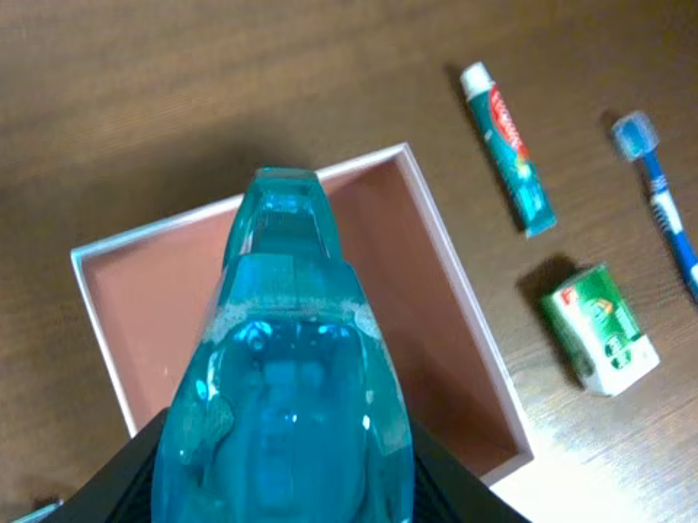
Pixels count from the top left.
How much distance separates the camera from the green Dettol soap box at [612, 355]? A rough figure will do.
~14 inches.
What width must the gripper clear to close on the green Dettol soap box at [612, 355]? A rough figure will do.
~2 inches.
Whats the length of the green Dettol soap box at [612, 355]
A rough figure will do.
~3 inches.
